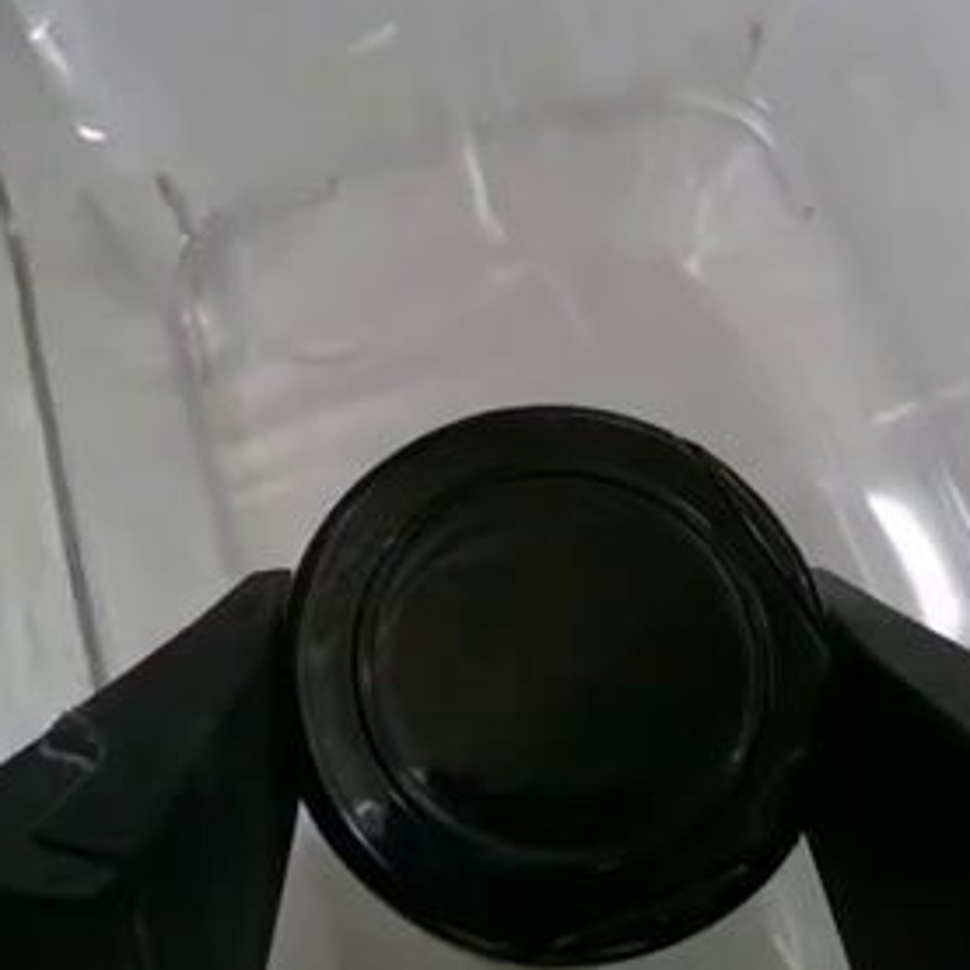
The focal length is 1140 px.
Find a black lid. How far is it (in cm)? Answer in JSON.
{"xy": [555, 649], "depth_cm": 9.1}
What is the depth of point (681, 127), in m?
0.268
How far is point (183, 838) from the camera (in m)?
0.067
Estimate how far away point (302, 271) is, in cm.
25.5
